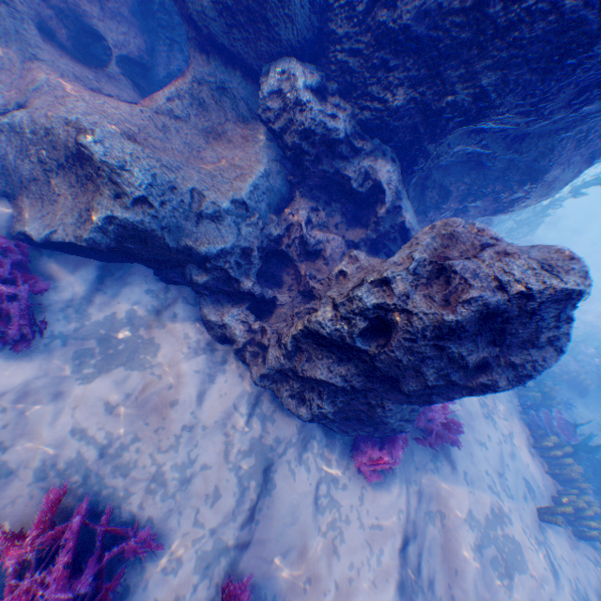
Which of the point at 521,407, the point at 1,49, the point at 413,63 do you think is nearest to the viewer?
the point at 413,63

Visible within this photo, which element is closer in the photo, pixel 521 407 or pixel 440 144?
pixel 440 144

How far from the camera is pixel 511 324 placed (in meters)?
3.02

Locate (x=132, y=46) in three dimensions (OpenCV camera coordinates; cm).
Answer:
(-321, -486, 575)

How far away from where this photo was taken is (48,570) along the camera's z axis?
277 centimetres

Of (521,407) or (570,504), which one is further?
(521,407)

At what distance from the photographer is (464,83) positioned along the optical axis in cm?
371

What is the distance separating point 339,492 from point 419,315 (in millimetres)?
3348

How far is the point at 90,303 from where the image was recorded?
15.4 feet

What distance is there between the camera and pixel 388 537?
474 centimetres

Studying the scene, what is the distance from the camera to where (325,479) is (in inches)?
186

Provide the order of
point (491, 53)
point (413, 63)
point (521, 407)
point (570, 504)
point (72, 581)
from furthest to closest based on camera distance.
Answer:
point (521, 407) > point (570, 504) > point (413, 63) > point (491, 53) > point (72, 581)

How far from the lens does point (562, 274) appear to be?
276 cm

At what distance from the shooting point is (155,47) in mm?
5957

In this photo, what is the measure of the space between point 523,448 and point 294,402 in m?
7.22

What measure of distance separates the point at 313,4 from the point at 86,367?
5903mm

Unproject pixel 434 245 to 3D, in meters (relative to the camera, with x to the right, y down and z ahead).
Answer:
(1.57, -0.64, 3.52)

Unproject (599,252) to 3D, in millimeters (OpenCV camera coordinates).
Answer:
(33965, -5492, 34125)

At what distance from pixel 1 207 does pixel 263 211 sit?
12.6 ft

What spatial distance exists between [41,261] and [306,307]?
13.4ft

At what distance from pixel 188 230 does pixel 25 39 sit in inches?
168

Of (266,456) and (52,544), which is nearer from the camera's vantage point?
(52,544)

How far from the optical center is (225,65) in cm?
481
